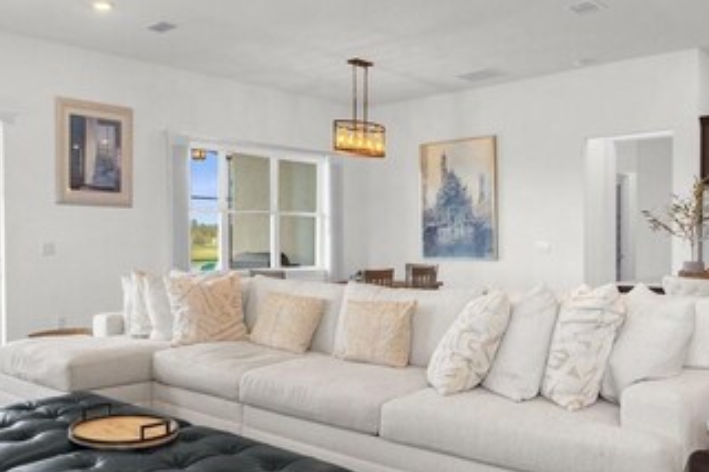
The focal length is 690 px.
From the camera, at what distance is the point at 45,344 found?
4084mm

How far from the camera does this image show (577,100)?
295 inches

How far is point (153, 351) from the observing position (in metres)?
4.10

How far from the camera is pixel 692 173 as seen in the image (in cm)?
681

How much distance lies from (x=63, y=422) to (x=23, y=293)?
10.5ft

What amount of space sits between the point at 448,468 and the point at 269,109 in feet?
18.4

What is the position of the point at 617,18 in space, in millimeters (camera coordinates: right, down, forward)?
(1972, -1673, 5836)

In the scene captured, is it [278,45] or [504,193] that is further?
[504,193]

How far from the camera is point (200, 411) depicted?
380 centimetres

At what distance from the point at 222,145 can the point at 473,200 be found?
114 inches

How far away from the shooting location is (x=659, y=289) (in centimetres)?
659

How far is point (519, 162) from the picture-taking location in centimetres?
788

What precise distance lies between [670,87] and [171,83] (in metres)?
4.65

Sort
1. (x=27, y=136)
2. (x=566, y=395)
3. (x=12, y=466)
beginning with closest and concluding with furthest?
(x=12, y=466) < (x=566, y=395) < (x=27, y=136)

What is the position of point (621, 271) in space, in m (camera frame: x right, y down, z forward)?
(2.97, 0.42, 8.56)

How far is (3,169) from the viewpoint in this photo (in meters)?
5.30

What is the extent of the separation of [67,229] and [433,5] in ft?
11.4

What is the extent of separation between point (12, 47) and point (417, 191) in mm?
4889

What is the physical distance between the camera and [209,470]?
219 centimetres

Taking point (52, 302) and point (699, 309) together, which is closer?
point (699, 309)

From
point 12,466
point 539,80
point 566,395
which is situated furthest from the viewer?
point 539,80

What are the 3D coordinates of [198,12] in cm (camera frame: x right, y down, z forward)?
(-120, -169, 516)

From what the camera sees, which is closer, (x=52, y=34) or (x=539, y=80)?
(x=52, y=34)
